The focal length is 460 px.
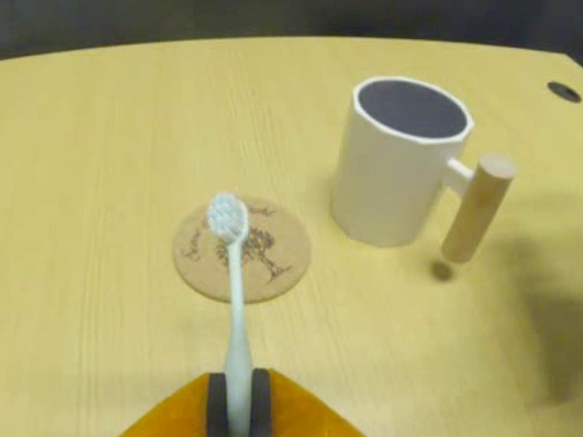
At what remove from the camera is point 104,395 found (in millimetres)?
233

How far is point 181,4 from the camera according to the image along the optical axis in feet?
2.098

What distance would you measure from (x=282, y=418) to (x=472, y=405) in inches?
7.68

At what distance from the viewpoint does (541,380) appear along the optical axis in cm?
26.0

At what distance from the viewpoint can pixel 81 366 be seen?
0.244 meters

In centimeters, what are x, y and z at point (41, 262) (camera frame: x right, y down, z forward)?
(-18.3, 4.0, 29.3)

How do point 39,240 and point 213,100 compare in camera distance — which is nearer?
point 39,240

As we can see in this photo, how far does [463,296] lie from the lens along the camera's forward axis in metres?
0.308

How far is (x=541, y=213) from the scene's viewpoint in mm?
373

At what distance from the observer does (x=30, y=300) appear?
270mm

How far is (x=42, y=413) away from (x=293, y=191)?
267 millimetres

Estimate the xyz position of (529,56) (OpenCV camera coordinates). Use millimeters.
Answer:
(405, -293, 627)

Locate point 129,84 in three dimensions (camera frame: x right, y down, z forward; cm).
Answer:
(-18.4, -17.5, 46.9)

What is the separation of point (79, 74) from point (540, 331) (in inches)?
22.43

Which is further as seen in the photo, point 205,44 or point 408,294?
point 205,44

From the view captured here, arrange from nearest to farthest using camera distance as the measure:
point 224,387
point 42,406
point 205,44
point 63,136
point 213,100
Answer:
point 224,387
point 42,406
point 63,136
point 213,100
point 205,44

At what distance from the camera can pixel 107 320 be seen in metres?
0.270

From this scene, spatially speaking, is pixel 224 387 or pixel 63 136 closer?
pixel 224 387

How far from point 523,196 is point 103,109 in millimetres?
437

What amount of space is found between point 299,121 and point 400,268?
204 millimetres

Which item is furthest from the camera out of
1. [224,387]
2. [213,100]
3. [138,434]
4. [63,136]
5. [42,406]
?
[213,100]

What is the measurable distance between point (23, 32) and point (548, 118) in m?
0.835

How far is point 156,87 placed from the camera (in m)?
0.466
